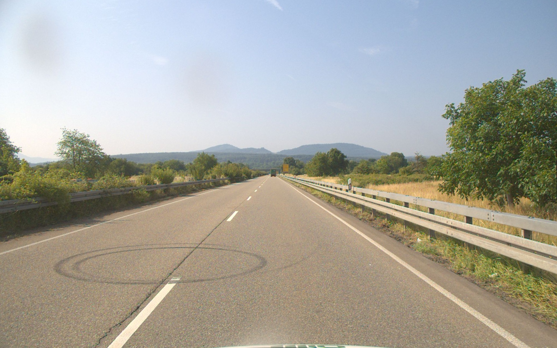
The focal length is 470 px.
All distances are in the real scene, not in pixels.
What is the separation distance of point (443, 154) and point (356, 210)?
8502mm

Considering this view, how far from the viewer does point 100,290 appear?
617cm

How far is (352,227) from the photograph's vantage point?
43.9 ft

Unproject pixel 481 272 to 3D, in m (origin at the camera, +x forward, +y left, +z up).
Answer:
(7.28, -3.08, -1.49)

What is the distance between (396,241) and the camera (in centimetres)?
1072

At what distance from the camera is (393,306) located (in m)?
5.42

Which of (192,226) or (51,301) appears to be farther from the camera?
(192,226)

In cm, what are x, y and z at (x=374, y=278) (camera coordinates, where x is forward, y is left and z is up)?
(697, -136, -153)

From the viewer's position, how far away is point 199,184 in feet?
149

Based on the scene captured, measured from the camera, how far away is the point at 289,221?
583 inches

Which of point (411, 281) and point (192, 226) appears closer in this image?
point (411, 281)

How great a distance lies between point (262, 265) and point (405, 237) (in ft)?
18.3

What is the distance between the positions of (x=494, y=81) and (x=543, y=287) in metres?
19.9

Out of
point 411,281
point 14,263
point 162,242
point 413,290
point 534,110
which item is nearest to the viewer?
point 413,290

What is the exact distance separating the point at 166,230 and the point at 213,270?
545 centimetres

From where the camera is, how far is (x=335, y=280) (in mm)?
6827

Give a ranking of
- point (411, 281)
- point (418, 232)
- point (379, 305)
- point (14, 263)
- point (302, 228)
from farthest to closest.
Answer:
1. point (302, 228)
2. point (418, 232)
3. point (14, 263)
4. point (411, 281)
5. point (379, 305)

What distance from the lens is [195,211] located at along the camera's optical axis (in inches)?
724

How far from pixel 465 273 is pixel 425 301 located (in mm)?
2189

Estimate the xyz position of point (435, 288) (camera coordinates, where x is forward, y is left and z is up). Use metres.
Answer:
(6.39, -2.07, -1.53)

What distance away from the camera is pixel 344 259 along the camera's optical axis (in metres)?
8.45

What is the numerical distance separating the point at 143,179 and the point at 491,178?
18338 mm

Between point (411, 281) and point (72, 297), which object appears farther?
point (411, 281)
